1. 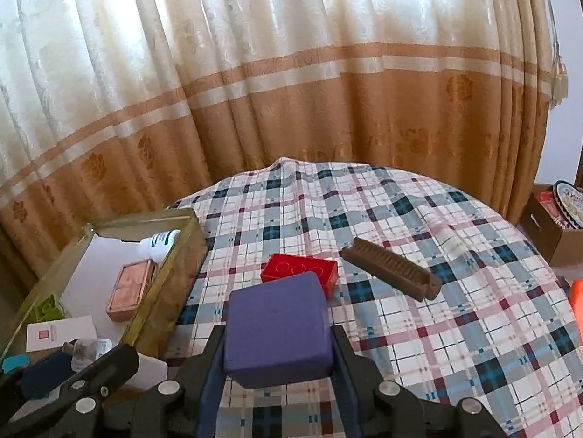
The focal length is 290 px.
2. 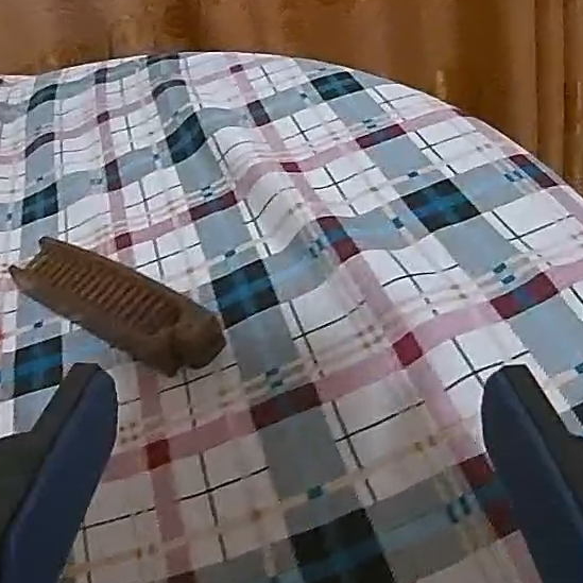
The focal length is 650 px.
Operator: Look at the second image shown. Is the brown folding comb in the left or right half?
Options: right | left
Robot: left
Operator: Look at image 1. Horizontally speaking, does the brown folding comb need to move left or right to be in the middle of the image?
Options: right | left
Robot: left
